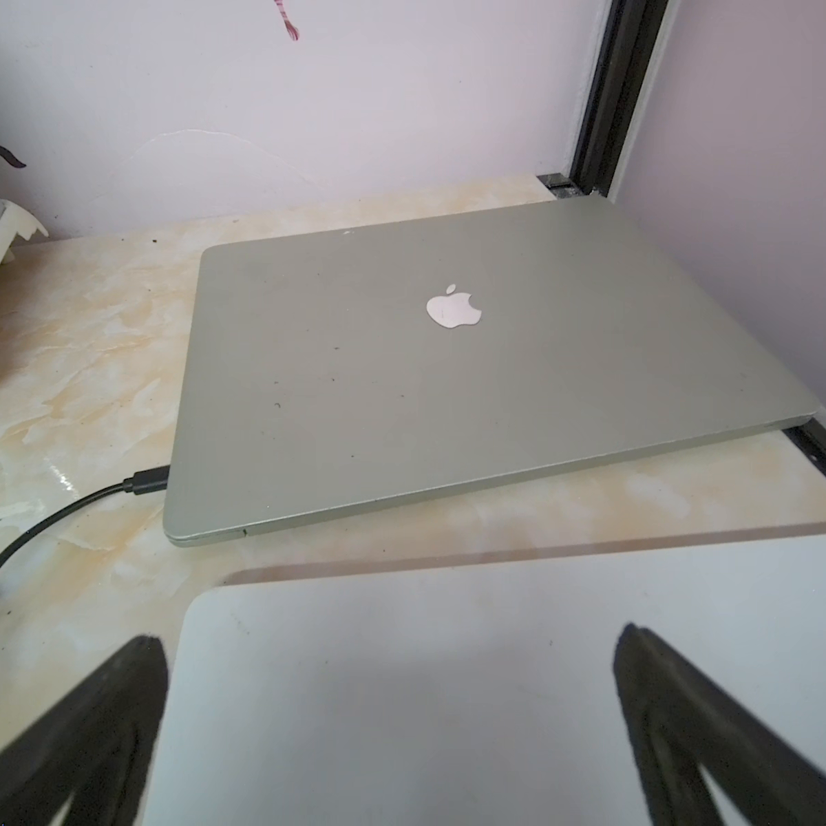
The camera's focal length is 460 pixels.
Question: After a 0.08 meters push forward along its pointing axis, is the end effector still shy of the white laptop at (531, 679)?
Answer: no

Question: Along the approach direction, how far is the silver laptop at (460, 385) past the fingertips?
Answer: Estimated 0.165 meters.

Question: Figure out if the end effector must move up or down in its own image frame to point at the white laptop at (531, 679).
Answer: Down, in the image.

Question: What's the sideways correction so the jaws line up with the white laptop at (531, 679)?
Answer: For the white laptop at (531, 679): 0.047 meters to the right.

